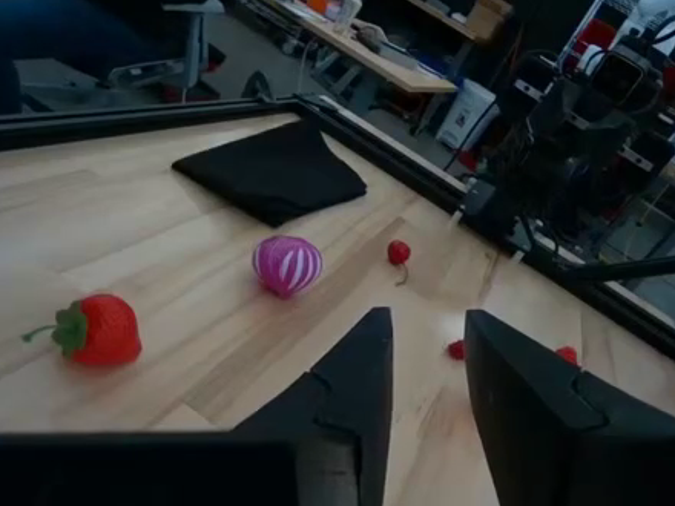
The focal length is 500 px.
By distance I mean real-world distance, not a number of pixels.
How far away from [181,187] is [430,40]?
15.199ft

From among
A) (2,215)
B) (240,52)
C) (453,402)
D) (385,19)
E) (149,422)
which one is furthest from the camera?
(385,19)

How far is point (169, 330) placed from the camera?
13.11 inches

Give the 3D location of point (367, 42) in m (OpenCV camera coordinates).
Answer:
(0.145, -0.998, 2.335)

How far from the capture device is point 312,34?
2.154 m

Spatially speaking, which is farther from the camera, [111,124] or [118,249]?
[111,124]

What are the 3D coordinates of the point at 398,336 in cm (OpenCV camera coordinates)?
(5.4, 7.3, 43.3)

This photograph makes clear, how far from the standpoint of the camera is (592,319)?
2.163 ft

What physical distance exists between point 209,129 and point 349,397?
58.5 cm

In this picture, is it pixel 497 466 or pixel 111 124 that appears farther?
pixel 111 124

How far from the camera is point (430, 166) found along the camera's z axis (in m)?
0.857

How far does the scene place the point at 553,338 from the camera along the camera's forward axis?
56.3 cm

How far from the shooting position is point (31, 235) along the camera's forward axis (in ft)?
1.147

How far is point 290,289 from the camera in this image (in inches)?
15.48

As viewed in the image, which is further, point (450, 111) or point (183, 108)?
point (450, 111)

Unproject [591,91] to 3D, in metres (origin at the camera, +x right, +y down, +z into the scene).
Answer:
(0.277, -0.177, 0.515)

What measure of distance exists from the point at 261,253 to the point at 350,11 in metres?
2.270

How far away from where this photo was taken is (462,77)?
14.847 ft

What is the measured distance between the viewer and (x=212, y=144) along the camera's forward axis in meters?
0.576

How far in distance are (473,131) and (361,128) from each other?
3886 millimetres

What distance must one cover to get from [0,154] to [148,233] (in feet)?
0.411

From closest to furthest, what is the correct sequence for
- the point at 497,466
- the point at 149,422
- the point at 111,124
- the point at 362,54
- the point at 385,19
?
the point at 497,466 < the point at 149,422 < the point at 111,124 < the point at 362,54 < the point at 385,19

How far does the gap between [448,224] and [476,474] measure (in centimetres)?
42.1
